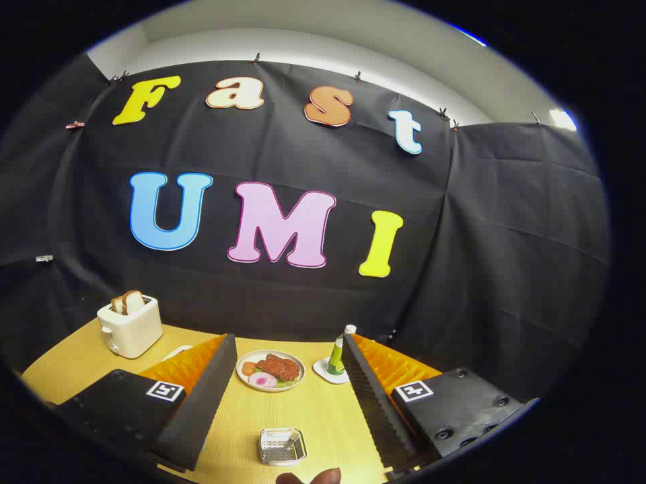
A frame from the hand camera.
the surface at <292, 97> distance from lens (inches): 26
the surface at <253, 353> distance to camera (inches): 23
depth of the surface at <142, 342> (inches): 17
the surface at <299, 89> camera distance (inches): 26
farther-by the surface at <313, 314> vs the surface at <164, 185> (inches): 9
